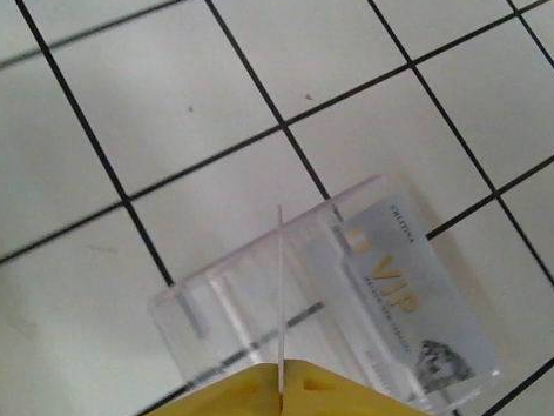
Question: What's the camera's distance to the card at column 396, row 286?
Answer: Roughly 0.208 metres.

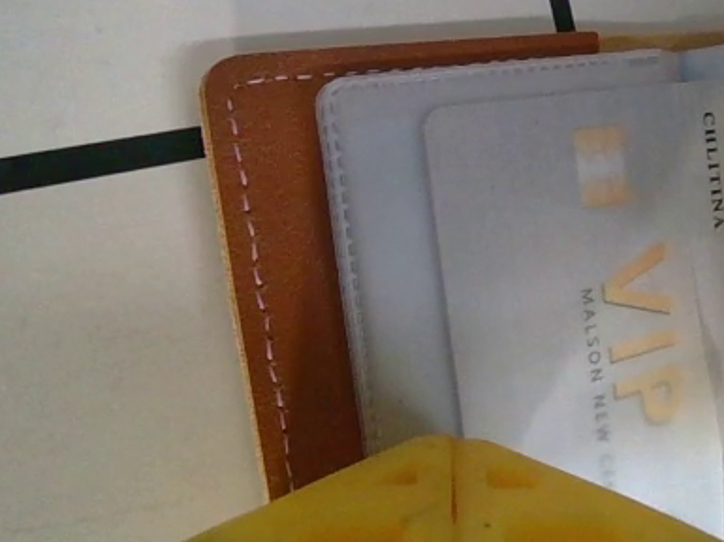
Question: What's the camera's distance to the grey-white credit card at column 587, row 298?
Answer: Roughly 0.103 metres.

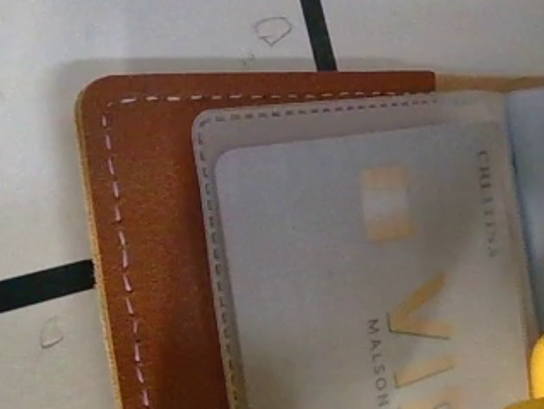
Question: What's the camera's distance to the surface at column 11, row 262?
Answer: Roughly 0.087 metres.

